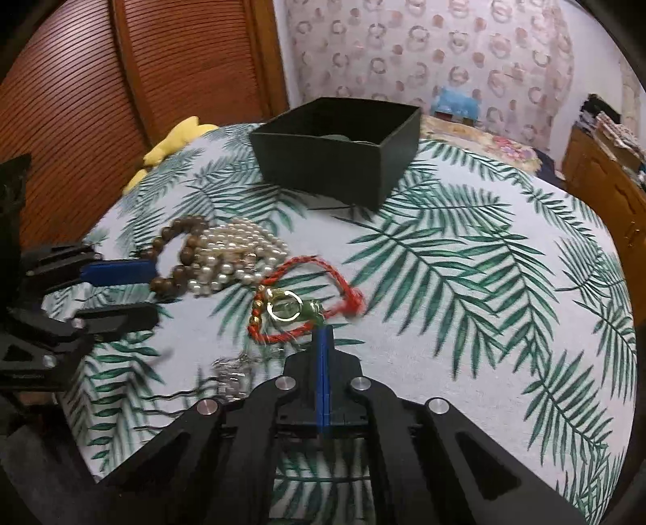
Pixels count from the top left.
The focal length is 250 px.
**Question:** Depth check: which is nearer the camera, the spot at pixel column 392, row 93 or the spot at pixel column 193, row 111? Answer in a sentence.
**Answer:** The spot at pixel column 193, row 111 is closest.

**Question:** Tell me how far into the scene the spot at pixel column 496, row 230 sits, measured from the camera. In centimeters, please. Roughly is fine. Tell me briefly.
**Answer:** Somewhere near 16cm.

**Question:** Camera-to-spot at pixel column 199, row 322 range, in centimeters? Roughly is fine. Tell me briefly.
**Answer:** Somewhere near 15cm.

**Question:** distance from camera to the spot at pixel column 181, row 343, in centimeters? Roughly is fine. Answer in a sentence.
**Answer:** I'd estimate 14cm.

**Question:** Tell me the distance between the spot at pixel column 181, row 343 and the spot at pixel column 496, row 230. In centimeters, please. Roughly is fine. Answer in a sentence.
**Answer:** They're about 25cm apart.

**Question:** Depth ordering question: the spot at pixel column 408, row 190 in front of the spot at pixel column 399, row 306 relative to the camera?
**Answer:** no

